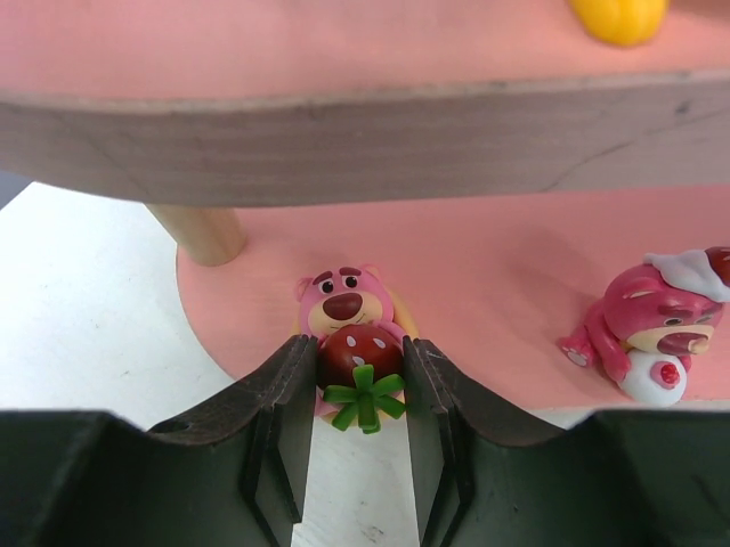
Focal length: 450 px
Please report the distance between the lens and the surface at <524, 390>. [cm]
About 18.5 centimeters
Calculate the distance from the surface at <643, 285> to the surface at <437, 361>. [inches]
About 3.1 inches
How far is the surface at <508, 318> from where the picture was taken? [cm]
About 19.8 centimeters
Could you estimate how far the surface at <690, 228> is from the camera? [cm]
About 21.3 centimeters
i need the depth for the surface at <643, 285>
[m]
About 0.146 meters
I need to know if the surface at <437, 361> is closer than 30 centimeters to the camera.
Yes
